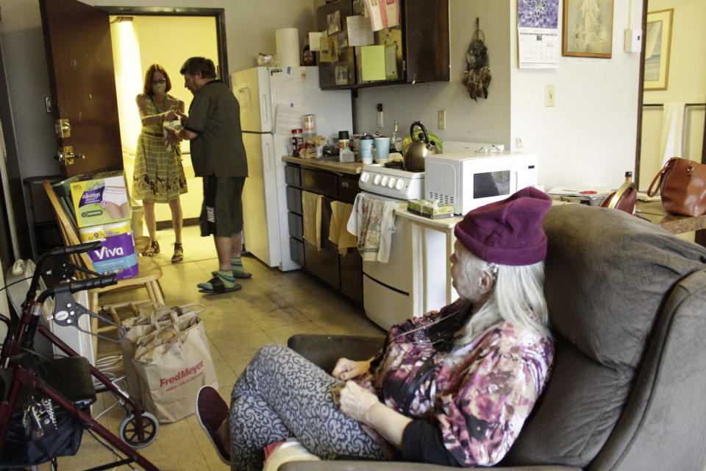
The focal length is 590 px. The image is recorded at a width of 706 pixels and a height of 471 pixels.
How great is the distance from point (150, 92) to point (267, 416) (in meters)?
4.05

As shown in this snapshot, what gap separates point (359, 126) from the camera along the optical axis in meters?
4.63

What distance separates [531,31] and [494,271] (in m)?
1.97

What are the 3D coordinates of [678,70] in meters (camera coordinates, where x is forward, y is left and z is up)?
(4.43, -2.43, 1.23)

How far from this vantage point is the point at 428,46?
10.7 feet

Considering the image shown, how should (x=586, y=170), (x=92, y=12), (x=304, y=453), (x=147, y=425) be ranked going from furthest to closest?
1. (x=92, y=12)
2. (x=586, y=170)
3. (x=147, y=425)
4. (x=304, y=453)

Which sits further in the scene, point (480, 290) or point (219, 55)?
point (219, 55)

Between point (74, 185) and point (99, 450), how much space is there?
1106 millimetres

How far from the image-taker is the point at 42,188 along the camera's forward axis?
4242mm

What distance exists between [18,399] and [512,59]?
2.49 meters

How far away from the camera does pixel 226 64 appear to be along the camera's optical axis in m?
4.84

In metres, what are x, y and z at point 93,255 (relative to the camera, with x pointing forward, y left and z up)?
(2.70, 1.19, -0.09)

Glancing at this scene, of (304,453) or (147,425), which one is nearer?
(304,453)

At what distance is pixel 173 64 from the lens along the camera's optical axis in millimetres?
6191

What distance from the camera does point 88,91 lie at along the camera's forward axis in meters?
3.97

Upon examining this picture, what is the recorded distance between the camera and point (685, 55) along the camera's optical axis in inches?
172

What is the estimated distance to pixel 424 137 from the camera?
309 cm

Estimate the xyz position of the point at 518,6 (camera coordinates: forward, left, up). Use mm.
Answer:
(2844, -793, 1097)

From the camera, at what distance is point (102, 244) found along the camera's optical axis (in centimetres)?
268

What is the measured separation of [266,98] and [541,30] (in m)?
2.07

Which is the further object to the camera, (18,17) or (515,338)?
(18,17)

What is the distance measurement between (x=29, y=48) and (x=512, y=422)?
4.42 metres

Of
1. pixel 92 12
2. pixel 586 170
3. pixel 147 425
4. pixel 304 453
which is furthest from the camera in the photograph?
pixel 92 12
